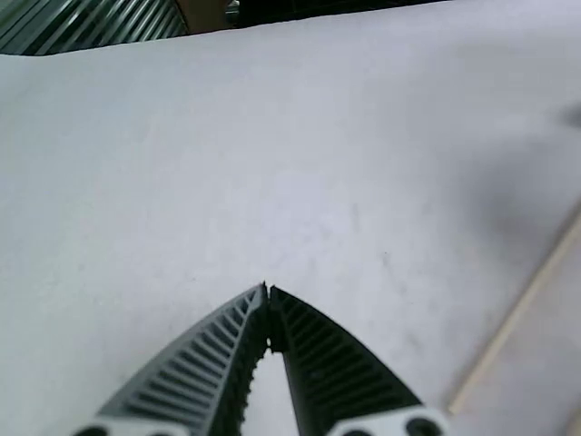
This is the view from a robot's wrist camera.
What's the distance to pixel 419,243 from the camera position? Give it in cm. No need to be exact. 24 cm or so.
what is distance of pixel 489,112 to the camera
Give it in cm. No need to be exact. About 30 cm from the camera.
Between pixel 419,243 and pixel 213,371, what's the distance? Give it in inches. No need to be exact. Looks like 7 in.
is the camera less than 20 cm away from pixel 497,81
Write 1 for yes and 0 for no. 0
